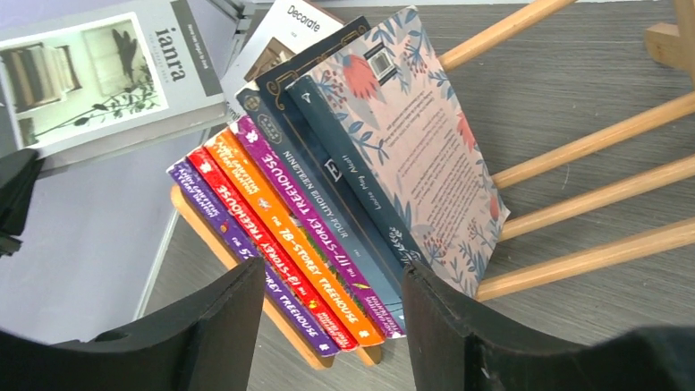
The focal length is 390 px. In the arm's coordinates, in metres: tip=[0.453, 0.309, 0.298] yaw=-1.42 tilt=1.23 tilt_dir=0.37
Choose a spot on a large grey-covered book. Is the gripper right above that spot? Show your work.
Large grey-covered book: at (99, 82)
Going straight down, the gripper lands at: (484, 308)
Gap right in the picture ~ -0.305 m
Gap up in the picture ~ 0.224 m
Picture right, in the arm's axes = (cos(yaw), sin(yaw)) = (cos(-1.42), sin(-1.42)) = (0.150, -0.989)
Picture up, in the arm's axes = (-sin(yaw), cos(yaw)) = (0.989, 0.150)
Move = gap right * picture right + gap up * picture up = -0.305 * (0.150, -0.989) + 0.224 * (0.989, 0.150) = (0.176, 0.335) m
Goal = tip + move = (0.453, 0.309) + (0.176, 0.335) = (0.629, 0.644) m
Length of the move = sqrt(0.176**2 + 0.335**2) = 0.378 m
Lined up (within 0.02 m)? 0.378 >= 0.02, so no
